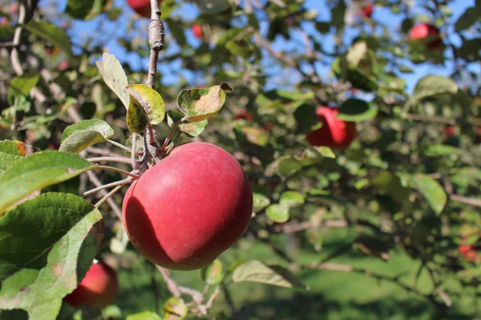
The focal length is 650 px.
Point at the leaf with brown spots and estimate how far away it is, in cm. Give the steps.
Position in the image: (202, 102)
Edges: (180, 110), (231, 89)
Apparent span = √((231 − 180)² + (110 − 89)²) = 55 px
Real span ≈ 2.9 cm
Distance = focal length × real span ÷ apparent span = 650 × 2.9 ÷ 55 = 34.3 cm
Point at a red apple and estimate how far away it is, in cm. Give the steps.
Position in the image: (188, 206)
Edges: (137, 250), (239, 164)
Apparent span = √((239 − 137)² + (250 − 164)²) = 133 px
Real span ≈ 6.8 cm
Distance = focal length × real span ÷ apparent span = 650 × 6.8 ÷ 133 = 33.2 cm
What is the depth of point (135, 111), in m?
0.33
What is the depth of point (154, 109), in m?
0.34
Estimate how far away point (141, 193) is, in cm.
33.0
